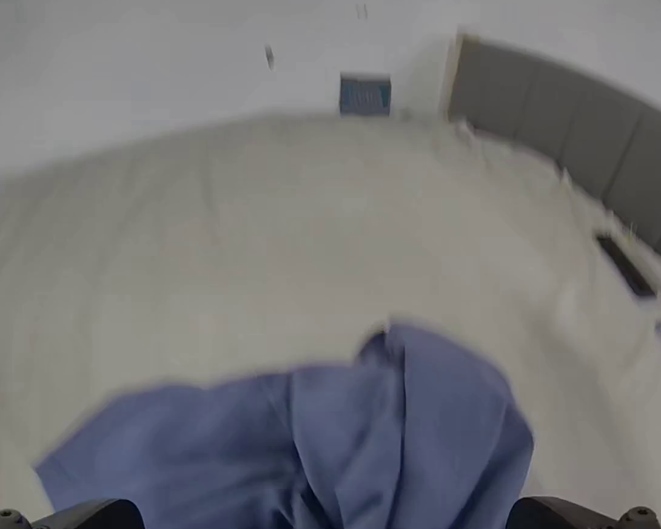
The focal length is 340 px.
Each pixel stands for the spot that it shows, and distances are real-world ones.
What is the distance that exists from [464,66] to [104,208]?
107.5 centimetres

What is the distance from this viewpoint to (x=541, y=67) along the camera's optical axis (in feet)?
2.292

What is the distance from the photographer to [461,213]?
52.5cm

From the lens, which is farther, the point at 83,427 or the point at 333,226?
the point at 333,226

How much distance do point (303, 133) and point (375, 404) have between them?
0.727 m

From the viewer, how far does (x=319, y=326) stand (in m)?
0.318

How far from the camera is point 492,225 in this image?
0.510m

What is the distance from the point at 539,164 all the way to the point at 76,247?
0.931 meters

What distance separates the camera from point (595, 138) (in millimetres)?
598

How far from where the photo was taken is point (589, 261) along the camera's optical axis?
1.554 feet

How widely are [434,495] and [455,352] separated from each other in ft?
0.331

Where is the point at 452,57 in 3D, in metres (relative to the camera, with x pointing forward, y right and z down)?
(1.019, 0.408, -0.730)

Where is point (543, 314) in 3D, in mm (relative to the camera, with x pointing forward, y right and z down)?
(367, 260, 50)

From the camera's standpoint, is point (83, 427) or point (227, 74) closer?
point (83, 427)

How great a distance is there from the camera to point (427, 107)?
1162mm

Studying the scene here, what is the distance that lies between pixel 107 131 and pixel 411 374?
1.033 metres

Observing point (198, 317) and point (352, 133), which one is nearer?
point (198, 317)

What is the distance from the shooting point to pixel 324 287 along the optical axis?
36.0cm

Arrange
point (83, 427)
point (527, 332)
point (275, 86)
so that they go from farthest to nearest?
point (275, 86) > point (527, 332) > point (83, 427)

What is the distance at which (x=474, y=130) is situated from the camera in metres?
0.961

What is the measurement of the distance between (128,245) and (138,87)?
2.240ft

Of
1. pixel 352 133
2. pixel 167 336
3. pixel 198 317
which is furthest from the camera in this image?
pixel 352 133

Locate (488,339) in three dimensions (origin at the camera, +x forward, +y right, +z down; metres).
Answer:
(0.327, 0.165, 0.072)
